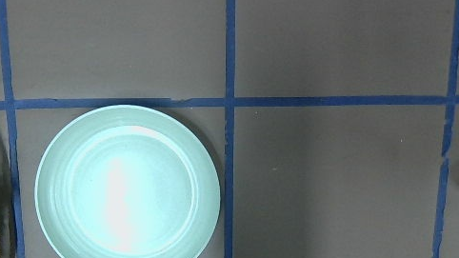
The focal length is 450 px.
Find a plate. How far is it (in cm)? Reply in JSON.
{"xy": [128, 189], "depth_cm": 49.5}
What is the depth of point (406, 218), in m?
0.506
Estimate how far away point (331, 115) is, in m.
0.486
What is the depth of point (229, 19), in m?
0.468
